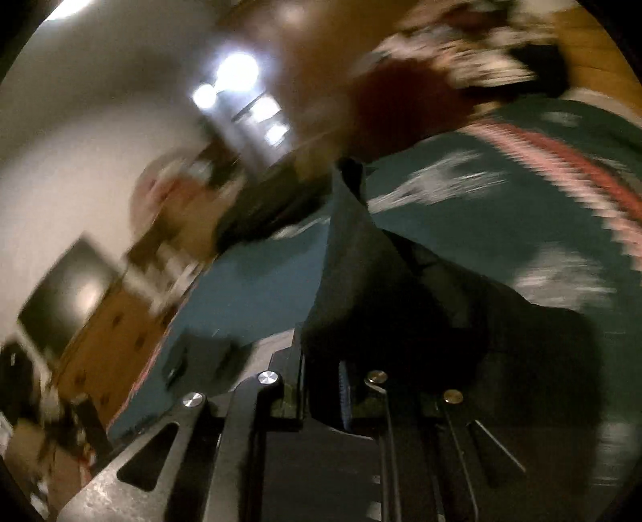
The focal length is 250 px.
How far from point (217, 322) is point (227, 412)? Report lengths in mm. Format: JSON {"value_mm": 615}
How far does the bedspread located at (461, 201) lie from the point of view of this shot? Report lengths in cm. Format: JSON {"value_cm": 44.9}
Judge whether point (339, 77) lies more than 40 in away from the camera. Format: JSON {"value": true}
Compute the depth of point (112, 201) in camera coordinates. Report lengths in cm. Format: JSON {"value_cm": 136.8}
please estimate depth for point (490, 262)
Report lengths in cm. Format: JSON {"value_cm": 30.5}
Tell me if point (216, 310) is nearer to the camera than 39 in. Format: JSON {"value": true}
